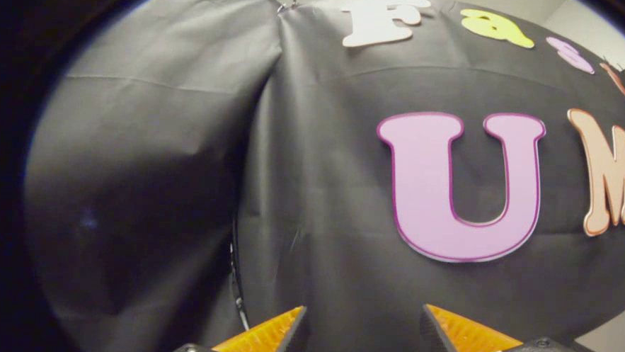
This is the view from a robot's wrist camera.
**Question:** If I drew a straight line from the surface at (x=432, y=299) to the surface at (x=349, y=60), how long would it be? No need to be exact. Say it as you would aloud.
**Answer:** twenty-one inches

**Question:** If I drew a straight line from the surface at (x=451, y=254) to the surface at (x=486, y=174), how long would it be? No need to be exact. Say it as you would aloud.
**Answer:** six inches

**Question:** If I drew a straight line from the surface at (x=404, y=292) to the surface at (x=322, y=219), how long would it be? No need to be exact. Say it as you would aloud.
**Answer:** seven inches

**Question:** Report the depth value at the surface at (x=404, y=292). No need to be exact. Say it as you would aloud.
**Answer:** eleven inches

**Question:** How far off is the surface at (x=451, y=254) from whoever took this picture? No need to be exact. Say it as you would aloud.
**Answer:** eleven inches

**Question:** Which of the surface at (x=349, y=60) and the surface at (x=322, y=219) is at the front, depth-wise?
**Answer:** the surface at (x=322, y=219)

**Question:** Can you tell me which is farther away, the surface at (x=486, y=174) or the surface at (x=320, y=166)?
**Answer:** the surface at (x=320, y=166)

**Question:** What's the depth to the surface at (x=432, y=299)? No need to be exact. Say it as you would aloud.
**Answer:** eleven inches

